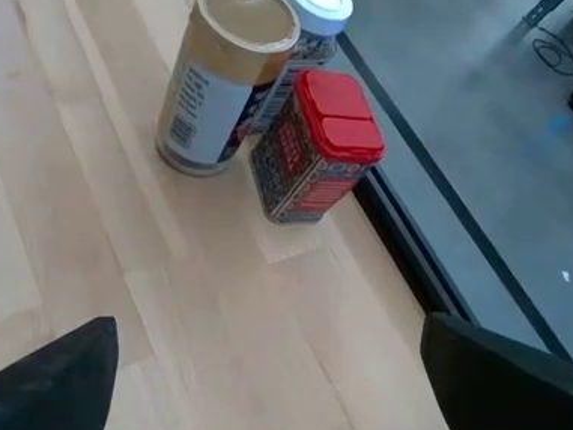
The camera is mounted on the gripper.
If you widened the canvas to add room next to the red packet @ [318, 145] on the side away from the tan cylinder @ [223, 78], which edge would you extend, left or right?
[A] left
[B] right
Answer:
B
Should a gripper that must stay clear of the tan cylinder @ [223, 78] avoid moving right from the red packet @ [318, 145], as seen by the camera?
[A] yes
[B] no
Answer:
B
Treating the image as a 2D array with row 0 at the bottom, is the red packet @ [318, 145] in a higher-numbered row than the tan cylinder @ [223, 78]?
[A] no
[B] yes
Answer:
A
